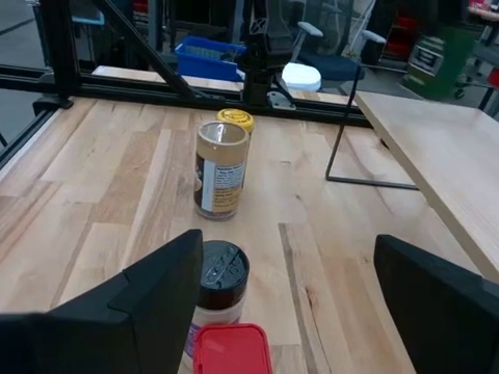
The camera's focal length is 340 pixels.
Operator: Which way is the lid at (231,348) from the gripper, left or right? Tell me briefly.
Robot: The answer is left.
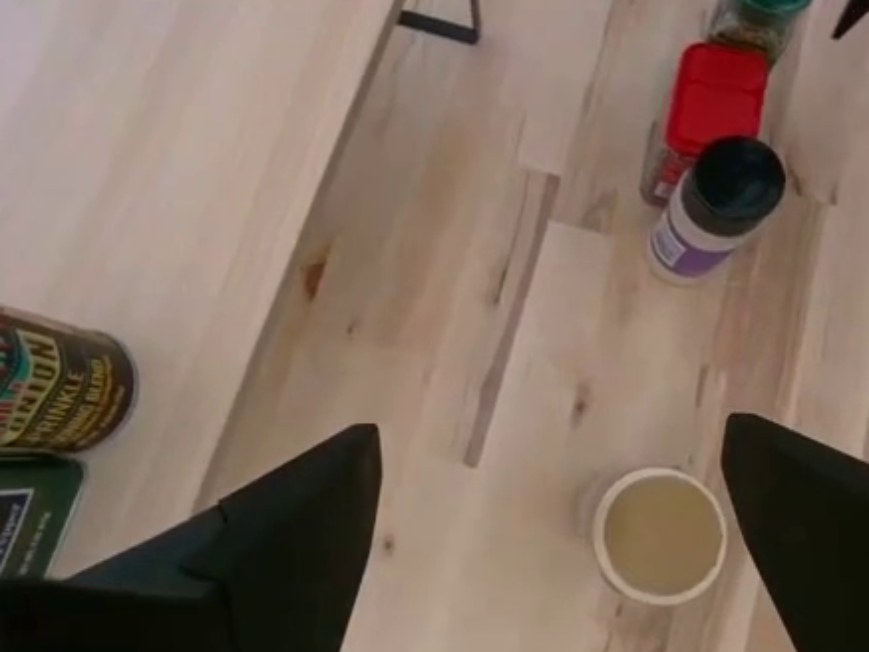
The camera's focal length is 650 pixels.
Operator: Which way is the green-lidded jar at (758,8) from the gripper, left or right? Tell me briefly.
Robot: The answer is right.
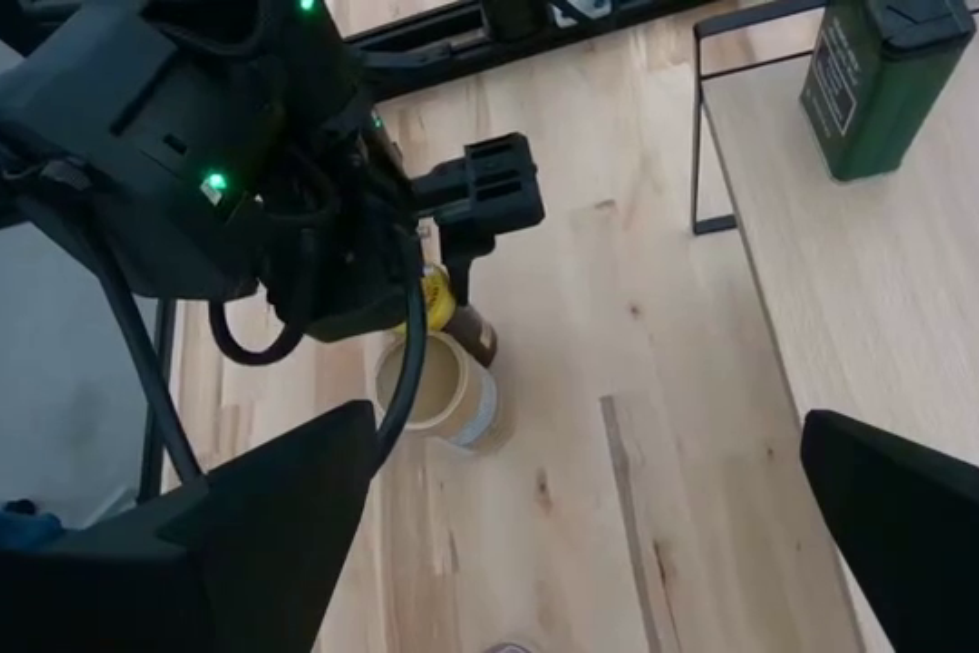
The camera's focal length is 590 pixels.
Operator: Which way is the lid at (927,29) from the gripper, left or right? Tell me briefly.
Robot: The answer is right.
